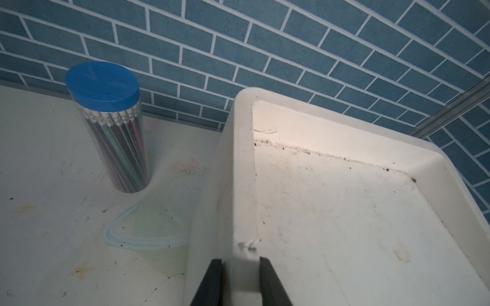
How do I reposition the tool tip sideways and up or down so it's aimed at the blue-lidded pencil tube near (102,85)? left 15.1cm, up 7.5cm
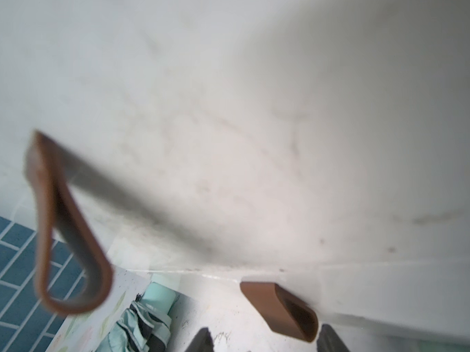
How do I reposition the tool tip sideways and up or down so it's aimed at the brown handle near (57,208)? left 4.6cm, up 6.4cm
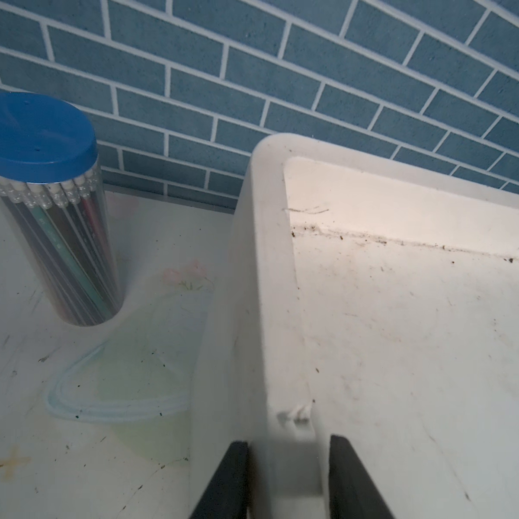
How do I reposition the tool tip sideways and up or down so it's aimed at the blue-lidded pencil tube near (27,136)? left 16.0cm, up 8.1cm
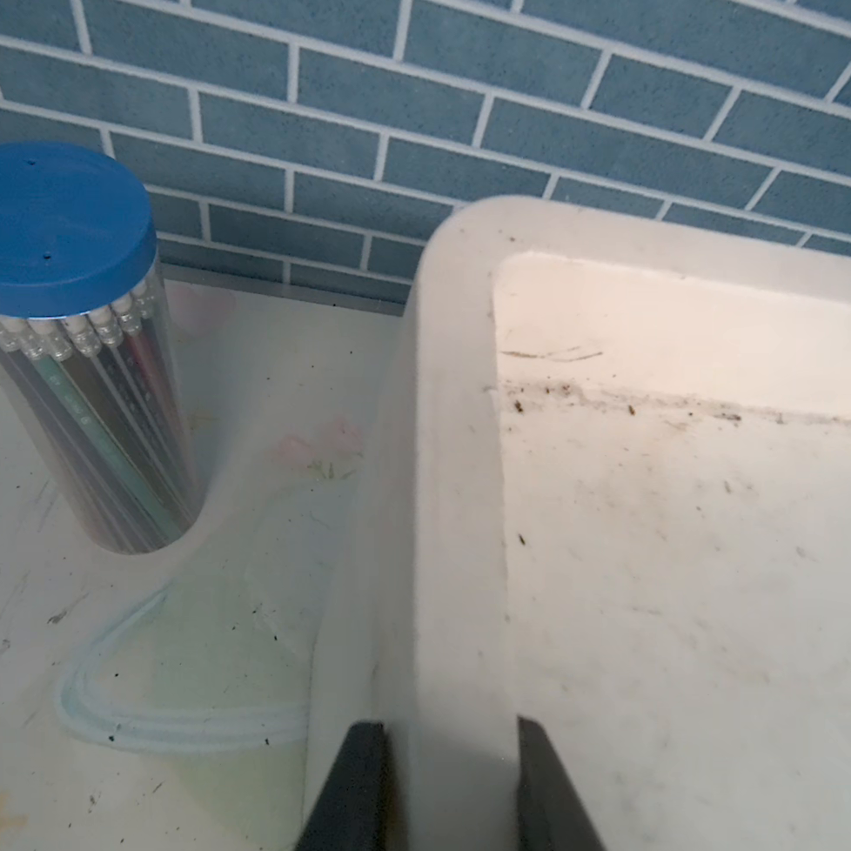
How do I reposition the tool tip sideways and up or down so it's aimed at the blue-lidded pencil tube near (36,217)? left 13.4cm, up 5.1cm
